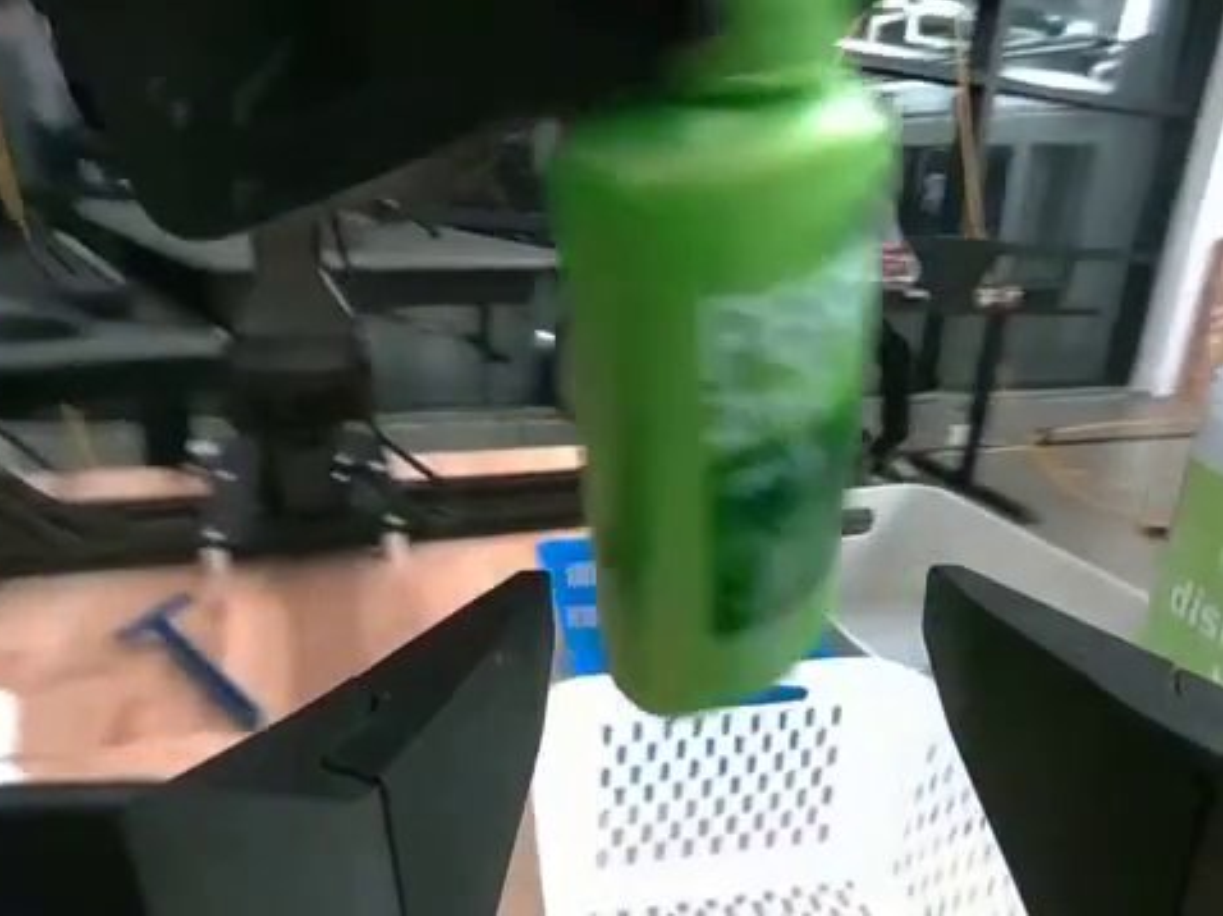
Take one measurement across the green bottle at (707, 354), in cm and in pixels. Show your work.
True span ≈ 3.5 cm
Endpoints: (571, 354), (871, 354)
Span in pixels = 871 - 571 = 300 px
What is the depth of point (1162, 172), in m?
4.389
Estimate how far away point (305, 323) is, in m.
0.510
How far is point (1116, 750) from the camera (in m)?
0.068
